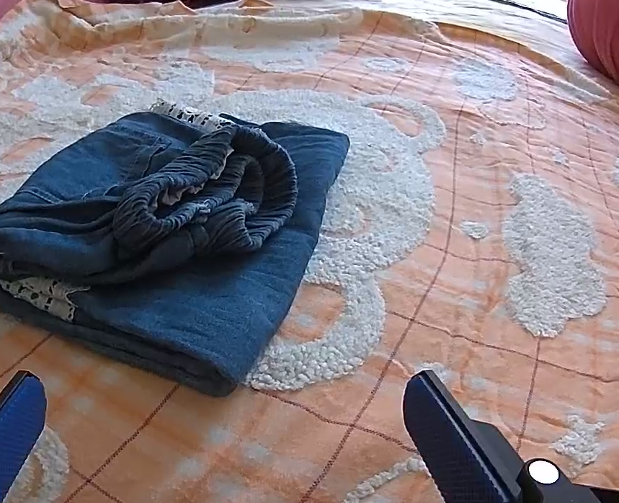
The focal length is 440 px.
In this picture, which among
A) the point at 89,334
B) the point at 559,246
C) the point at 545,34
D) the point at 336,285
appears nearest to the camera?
the point at 89,334

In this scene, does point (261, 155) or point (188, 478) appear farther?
point (261, 155)

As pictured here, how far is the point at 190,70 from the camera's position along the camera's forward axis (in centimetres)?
50.5

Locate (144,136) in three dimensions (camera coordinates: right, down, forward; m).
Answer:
(-0.113, -0.082, 0.289)

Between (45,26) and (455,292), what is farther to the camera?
(45,26)

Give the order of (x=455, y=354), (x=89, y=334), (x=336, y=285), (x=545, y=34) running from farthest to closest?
(x=545, y=34)
(x=336, y=285)
(x=455, y=354)
(x=89, y=334)

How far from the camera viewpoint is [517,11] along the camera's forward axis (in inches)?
37.46

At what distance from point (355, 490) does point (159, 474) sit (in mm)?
81

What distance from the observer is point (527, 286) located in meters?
0.26

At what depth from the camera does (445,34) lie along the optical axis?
25.27 inches

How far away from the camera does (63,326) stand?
20.3 cm

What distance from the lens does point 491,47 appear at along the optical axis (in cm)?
63.3

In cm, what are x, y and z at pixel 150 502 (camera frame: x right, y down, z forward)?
(-5.9, 10.2, 15.0)

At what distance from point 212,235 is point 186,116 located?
0.492 feet

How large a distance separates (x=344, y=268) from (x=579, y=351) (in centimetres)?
15.4

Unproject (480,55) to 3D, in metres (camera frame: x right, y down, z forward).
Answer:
(0.272, -0.291, 0.597)

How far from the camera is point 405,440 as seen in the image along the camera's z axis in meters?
0.18

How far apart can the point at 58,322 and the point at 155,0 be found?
0.68 metres

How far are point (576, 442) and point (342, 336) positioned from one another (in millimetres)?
137

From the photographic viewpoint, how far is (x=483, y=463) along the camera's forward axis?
0.256 feet

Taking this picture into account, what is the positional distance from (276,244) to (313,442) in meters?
0.11

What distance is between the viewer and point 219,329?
0.19m

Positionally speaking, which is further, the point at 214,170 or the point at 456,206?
the point at 456,206
